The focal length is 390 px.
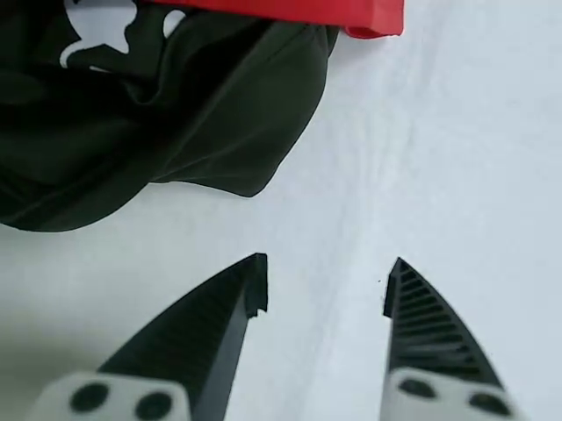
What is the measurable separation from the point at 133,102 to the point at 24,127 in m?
0.033

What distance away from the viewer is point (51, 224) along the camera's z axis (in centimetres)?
13.5

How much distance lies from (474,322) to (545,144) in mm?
105

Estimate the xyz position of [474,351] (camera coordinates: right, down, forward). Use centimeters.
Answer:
(4.0, 3.1, 8.7)

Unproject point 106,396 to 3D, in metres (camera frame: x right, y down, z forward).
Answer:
(-0.033, 0.034, 0.072)

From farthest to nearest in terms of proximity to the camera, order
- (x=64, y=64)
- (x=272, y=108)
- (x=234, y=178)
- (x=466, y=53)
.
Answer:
(x=466, y=53) > (x=234, y=178) > (x=272, y=108) > (x=64, y=64)

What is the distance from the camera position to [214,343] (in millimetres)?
91

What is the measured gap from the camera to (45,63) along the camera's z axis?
121 mm

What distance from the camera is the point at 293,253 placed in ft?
0.689

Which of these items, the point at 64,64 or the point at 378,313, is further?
the point at 378,313

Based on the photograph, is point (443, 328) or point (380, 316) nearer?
point (443, 328)

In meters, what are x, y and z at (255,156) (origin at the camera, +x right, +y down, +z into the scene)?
(-0.014, -0.022, 0.158)

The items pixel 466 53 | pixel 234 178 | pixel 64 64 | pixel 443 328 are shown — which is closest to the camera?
pixel 443 328

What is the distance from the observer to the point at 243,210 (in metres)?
0.204

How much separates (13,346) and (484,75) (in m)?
0.280

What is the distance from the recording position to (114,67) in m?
0.122

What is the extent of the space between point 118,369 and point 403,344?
61 mm

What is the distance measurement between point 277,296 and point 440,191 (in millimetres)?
104

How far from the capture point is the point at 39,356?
208 mm

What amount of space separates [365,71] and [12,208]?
160 millimetres

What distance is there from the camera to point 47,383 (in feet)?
0.693

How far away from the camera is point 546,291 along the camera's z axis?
0.228 metres

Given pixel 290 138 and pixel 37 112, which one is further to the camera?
pixel 290 138
